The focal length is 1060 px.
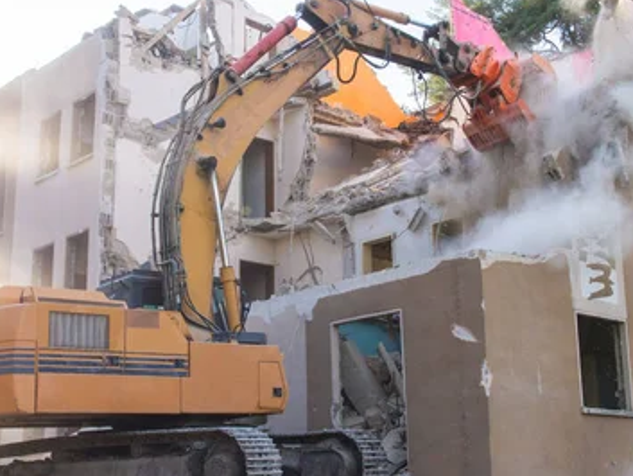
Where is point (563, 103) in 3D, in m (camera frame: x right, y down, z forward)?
(3.48, -1.89, 14.70)

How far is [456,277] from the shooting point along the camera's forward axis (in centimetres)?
1163

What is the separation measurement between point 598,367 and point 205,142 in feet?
22.2

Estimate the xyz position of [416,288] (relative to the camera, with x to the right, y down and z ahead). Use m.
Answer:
(1.15, 0.58, 12.12)

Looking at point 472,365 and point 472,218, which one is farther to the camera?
point 472,218

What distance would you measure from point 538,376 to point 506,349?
59cm

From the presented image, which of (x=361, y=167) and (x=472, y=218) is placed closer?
(x=472, y=218)

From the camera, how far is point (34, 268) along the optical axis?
67.7 feet

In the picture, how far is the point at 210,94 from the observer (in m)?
11.3

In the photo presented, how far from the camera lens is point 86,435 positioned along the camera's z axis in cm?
1080

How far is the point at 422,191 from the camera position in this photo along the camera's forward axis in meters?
16.9

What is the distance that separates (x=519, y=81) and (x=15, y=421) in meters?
7.83

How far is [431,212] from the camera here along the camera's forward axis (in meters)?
16.8

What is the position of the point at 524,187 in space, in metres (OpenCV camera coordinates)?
(2.98, -0.72, 15.02)

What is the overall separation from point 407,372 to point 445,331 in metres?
0.72

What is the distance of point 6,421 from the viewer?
10004mm

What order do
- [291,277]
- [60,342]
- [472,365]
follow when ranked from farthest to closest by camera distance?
[291,277]
[472,365]
[60,342]

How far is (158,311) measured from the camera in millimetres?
9964

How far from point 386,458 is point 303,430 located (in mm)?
2151

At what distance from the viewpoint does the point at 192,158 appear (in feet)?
35.3

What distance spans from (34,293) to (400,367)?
17.0ft

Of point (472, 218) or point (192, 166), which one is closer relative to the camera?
point (192, 166)

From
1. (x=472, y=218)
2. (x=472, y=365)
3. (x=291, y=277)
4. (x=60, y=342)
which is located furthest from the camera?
(x=291, y=277)
